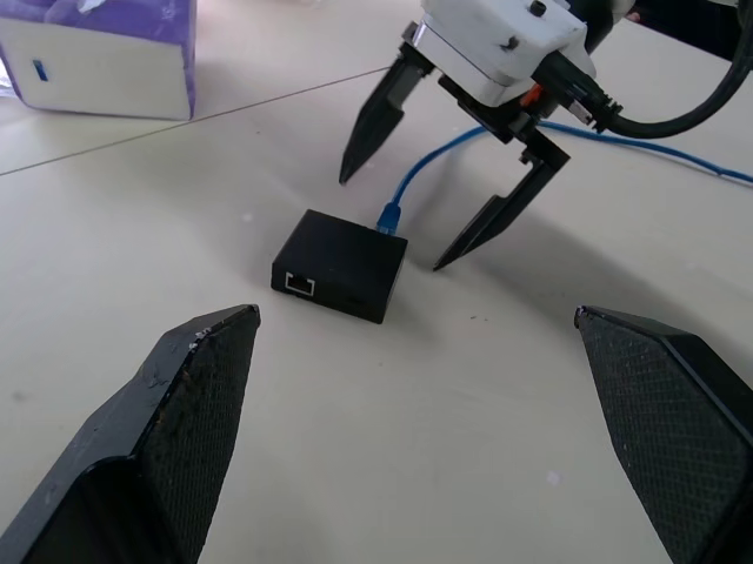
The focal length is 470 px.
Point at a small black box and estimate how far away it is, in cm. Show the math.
Position in the image: (335, 263)
Opposite edges: (283, 246), (394, 282)
Apparent span = √((394 − 283)² + (282 − 246)²) = 117 px
Actual span ≈ 5.1 cm
Depth = focal length × actual span / apparent span = 470 × 5.1 / 117 = 20.5 cm
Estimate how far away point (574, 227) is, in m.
0.272
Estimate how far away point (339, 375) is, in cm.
18.1
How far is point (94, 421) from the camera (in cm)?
6.3
